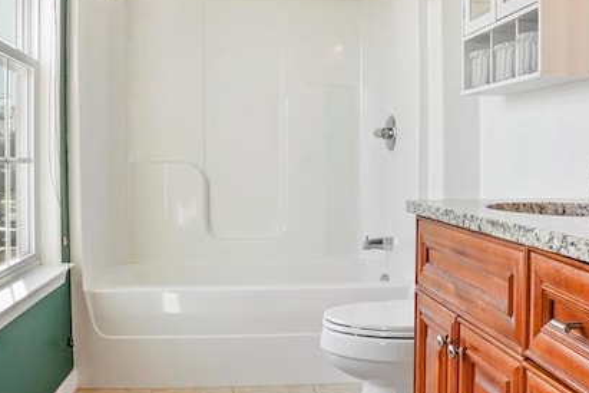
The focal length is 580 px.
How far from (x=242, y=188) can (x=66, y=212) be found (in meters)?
1.20

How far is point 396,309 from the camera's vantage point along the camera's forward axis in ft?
6.97

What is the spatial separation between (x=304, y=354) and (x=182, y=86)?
5.57ft

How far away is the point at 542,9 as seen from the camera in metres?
1.55

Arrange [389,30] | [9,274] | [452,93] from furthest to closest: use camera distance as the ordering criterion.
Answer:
[389,30] > [452,93] > [9,274]

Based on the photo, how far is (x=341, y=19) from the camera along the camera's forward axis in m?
3.46

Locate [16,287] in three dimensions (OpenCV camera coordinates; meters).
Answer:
(-0.94, 0.31, 1.96)

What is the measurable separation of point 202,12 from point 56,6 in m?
1.16

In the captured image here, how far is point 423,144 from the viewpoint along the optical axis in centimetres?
264

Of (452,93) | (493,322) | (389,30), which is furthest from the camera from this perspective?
(389,30)

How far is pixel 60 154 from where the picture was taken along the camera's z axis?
2442 mm

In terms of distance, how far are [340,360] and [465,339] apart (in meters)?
0.79

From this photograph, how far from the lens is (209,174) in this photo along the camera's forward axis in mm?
3453

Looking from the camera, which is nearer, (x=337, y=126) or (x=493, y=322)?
(x=493, y=322)

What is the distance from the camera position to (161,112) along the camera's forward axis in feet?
11.1

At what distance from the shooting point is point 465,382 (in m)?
1.24

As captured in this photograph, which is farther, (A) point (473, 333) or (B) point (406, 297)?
(B) point (406, 297)

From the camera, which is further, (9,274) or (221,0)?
(221,0)

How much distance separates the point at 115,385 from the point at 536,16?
2256 mm

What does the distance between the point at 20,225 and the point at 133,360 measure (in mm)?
816

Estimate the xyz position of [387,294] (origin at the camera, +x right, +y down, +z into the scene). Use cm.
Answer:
(43, 45, 271)

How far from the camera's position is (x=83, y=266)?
2.60m

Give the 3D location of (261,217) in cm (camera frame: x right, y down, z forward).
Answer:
(-20, 12, 350)
